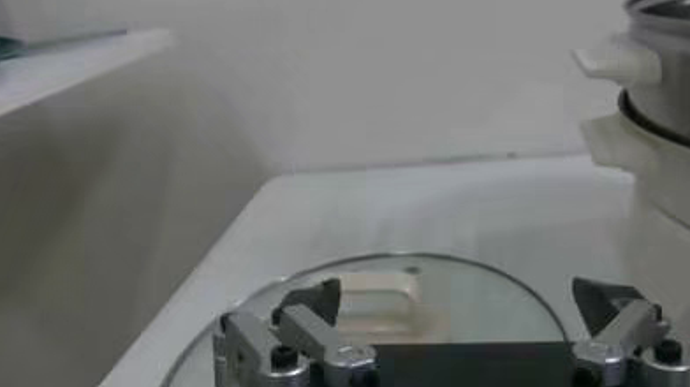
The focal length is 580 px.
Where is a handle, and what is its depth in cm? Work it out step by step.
Pixel: (620, 60)
Opposite edges: (579, 65), (658, 56)
Apparent size = √((658 - 579)² + (65 - 56)²) = 80 px
Actual size ≈ 4.8 cm
Distance from the camera = focal length · actual size / apparent size = 580 · 4.8 / 80 = 34.8 cm
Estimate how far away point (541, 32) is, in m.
0.696
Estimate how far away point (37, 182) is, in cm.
79.4
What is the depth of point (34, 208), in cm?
80.9
